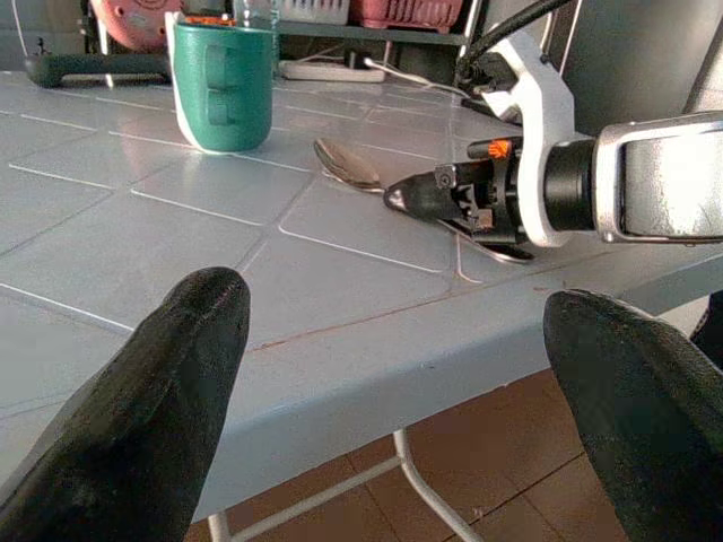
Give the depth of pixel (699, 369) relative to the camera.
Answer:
Roughly 66 mm.
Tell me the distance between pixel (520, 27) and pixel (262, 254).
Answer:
Roughly 169 mm.
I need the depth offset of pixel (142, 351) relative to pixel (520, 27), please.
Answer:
Roughly -150 mm.
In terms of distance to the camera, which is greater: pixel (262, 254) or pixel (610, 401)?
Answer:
Pixel (262, 254).
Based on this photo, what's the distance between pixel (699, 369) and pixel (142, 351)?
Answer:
Roughly 81 mm.
